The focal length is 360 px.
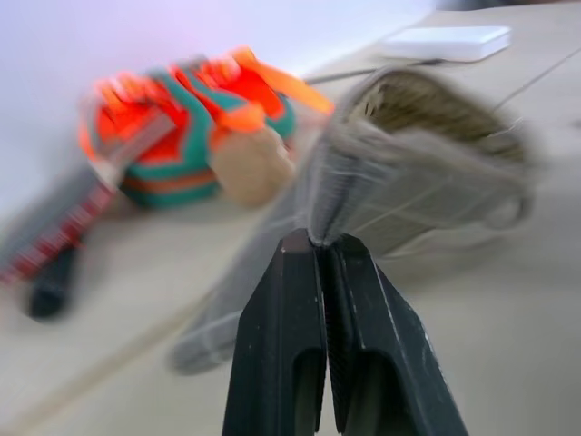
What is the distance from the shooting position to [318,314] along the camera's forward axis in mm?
64

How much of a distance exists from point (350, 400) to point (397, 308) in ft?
0.061

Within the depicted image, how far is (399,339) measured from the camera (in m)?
0.060

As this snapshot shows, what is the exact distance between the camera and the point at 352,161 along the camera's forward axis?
76 millimetres

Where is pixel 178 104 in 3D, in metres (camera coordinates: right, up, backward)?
(-0.109, 0.112, -0.348)

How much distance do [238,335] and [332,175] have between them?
3.8cm

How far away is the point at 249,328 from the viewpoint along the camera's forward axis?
6.4 cm

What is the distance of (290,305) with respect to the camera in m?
0.065

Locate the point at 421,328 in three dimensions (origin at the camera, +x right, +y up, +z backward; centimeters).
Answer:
(2.3, -1.9, -6.3)

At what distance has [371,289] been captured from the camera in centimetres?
6.8

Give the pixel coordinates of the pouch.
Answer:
(428, 173)

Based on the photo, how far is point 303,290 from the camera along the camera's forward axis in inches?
2.69

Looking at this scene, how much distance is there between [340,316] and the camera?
0.066 m
